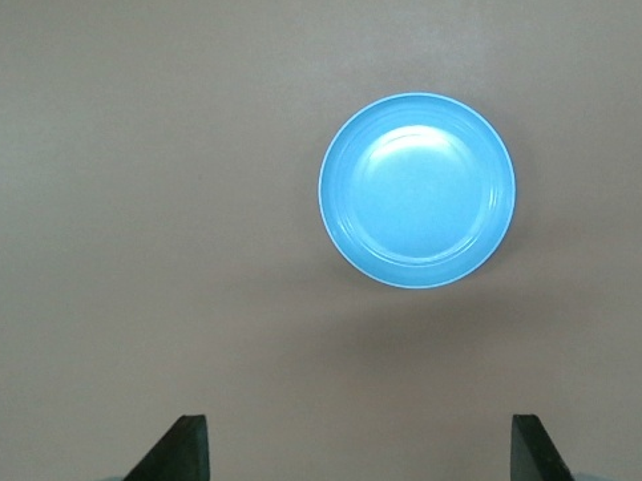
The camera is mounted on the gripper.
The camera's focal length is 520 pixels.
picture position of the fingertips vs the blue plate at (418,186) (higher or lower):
Lower.
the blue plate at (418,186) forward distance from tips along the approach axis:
38.0 centimeters.
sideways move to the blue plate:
3.5 centimeters to the right.
